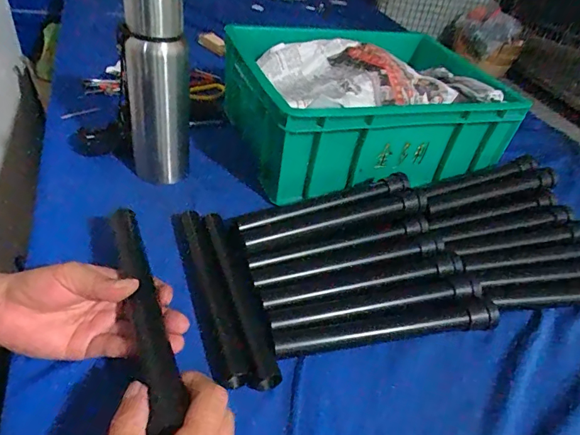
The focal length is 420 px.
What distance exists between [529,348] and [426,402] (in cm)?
14.0

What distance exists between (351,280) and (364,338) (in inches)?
2.86

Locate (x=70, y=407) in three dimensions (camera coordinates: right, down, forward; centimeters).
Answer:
(-18.1, 15.7, 35.0)

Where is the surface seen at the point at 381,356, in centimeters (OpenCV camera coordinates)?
(9.1, 13.7, 41.0)

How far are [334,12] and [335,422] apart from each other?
1.427 meters

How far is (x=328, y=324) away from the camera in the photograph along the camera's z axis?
416 millimetres

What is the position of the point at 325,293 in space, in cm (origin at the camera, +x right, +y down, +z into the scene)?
(3.9, 8.2, 44.6)

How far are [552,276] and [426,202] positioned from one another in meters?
0.178

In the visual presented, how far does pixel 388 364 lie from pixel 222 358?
160mm

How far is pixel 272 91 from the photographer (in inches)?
19.95

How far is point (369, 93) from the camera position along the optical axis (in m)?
0.581

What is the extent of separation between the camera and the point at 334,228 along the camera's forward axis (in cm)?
50.0

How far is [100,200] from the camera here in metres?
0.529

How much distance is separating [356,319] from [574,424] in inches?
8.78

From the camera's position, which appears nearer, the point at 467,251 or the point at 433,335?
the point at 433,335

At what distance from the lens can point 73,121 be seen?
2.134 feet

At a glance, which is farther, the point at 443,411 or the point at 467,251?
the point at 467,251

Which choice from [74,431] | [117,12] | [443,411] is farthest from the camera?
[117,12]

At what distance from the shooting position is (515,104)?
597mm

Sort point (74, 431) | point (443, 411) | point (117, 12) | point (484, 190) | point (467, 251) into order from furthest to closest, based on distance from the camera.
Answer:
1. point (117, 12)
2. point (484, 190)
3. point (467, 251)
4. point (443, 411)
5. point (74, 431)

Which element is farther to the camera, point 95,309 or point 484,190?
point 484,190

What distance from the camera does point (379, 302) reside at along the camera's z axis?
1.463 feet

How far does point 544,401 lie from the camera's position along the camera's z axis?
15.63 inches
